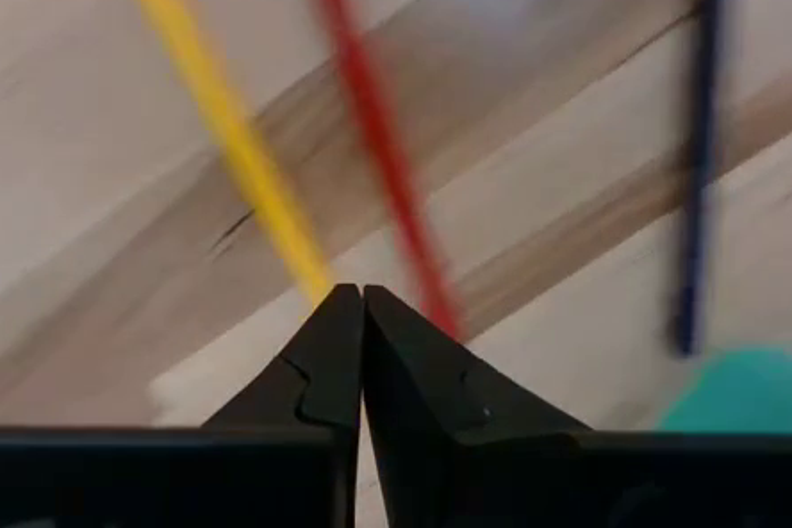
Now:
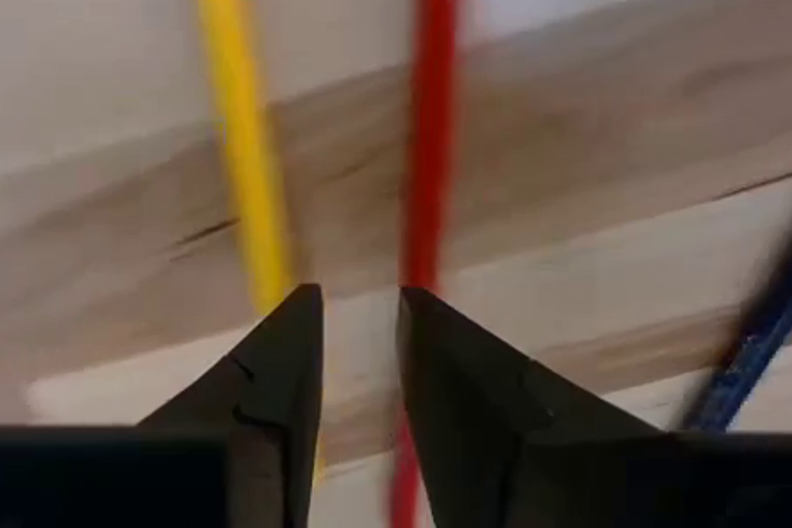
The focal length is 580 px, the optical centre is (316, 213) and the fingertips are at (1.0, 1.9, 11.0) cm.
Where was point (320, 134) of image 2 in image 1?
[290, 127]
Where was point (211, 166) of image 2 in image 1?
[223, 176]
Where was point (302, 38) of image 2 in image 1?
[253, 65]
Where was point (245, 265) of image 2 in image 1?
[272, 241]
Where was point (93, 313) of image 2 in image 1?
[178, 312]
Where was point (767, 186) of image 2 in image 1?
[645, 49]
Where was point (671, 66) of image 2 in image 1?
out of view
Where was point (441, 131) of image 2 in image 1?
[373, 95]
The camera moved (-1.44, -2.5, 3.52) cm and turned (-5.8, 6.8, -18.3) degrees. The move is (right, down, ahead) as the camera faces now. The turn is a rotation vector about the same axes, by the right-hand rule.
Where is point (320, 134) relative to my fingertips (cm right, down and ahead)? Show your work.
In image 1: (290, 127)
Lens distortion: small
Corrected for the turn = (290, 127) rotated by (5.8, -6.8, 18.3) degrees = (259, 51)
Parallax in y = 51 - 134 = -83 px
Pixels from centre = 51 - 213 = -162 px
Depth = (focal length * move down - pixels from centre * move ahead) / parallax = (580 * (-2.5) - (-162) * 3.52) / (-83) = (-1450 - (-570.24)) / (-83) = -879.76 / (-83) = 10.6 cm
Right of the camera = (x - centre x) * depth / focal length = (320 - 316) * 10.6 / 580 = 0.1 cm
Down from the camera = (y - centre y) * depth / focal length = (134 - 213) * 10.6 / 580 = -1.4 cm
Offset = (right, down, depth) - fingertips = (0.1, -1.4, 10.6) - (1.0, 1.9, 11.0) = (-0.9, -3.3, -0.4) cm
If I closed now, would that point be between the fingertips? no
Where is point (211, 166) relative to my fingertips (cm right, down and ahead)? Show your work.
In image 1: (223, 176)
Lens distortion: small
Corrected for the turn = (223, 176) rotated by (5.8, -6.8, 18.3) degrees = (177, 76)
Parallax in y = 76 - 166 = -90 px
Pixels from centre = 76 - 213 = -137 px
Depth = (focal length * move down - pixels from centre * move ahead) / parallax = (580 * (-2.5) - (-137) * 3.52) / (-90) = (-1450 - (-482.24)) / (-90) = -967.76 / (-90) = 10.8 cm
Right of the camera = (x - centre x) * depth / focal length = (211 - 316) * 10.8 / 580 = -2.0 cm
Down from the camera = (y - centre y) * depth / focal length = (166 - 213) * 10.8 / 580 = -0.9 cm
Offset = (right, down, depth) - fingertips = (-2.0, -0.9, 10.8) - (1.0, 1.9, 11.0) = (-3.0, -2.8, -0.2) cm
If I closed now, would that point be between the fingertips? no
